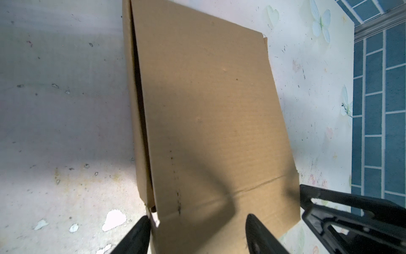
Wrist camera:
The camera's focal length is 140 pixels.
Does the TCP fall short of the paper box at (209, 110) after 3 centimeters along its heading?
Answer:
Yes
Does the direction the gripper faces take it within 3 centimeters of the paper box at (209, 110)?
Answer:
No
